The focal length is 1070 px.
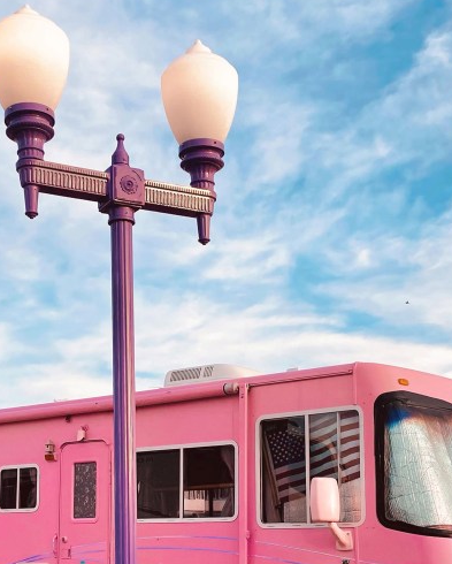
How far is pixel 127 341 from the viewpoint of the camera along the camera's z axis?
16.3 ft

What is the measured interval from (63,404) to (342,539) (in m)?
3.38

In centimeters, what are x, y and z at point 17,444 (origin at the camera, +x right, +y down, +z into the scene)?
(-205, 160, 1043)

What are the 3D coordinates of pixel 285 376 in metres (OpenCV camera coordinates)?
(0.47, 0.75, 8.52)

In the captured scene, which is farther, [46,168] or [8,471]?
[8,471]

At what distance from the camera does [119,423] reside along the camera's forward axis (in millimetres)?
4849

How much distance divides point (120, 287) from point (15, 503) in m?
5.90

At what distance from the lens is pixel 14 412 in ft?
34.4

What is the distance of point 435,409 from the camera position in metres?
8.22

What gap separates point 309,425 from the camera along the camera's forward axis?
8.30 meters

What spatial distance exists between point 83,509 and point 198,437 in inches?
59.0

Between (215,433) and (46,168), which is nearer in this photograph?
(46,168)

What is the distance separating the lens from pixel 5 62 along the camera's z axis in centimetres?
509

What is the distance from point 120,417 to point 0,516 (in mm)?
6081

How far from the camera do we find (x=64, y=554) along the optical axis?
382 inches

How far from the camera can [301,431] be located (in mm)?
8341

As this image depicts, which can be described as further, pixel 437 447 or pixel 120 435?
pixel 437 447

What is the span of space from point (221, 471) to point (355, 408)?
1408mm

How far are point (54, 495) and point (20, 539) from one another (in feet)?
2.05

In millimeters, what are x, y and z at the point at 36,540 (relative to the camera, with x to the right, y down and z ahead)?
(-1801, 2451, 9988)

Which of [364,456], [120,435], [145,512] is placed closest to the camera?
[120,435]

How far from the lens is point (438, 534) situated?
752 cm

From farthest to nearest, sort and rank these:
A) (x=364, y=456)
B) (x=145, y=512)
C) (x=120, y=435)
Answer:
(x=145, y=512), (x=364, y=456), (x=120, y=435)
